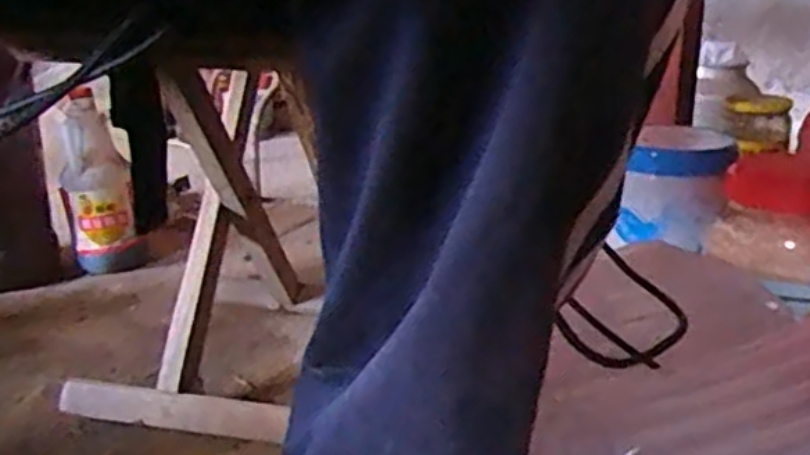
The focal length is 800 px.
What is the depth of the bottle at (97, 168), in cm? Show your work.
Edges: (74, 90), (115, 272)
True span ≈ 23.7 cm
Apparent span = √((115 − 74)² + (272 − 90)²) = 187 px
Depth = focal length × true span ÷ apparent span = 800 × 23.7 ÷ 187 = 101.4 cm
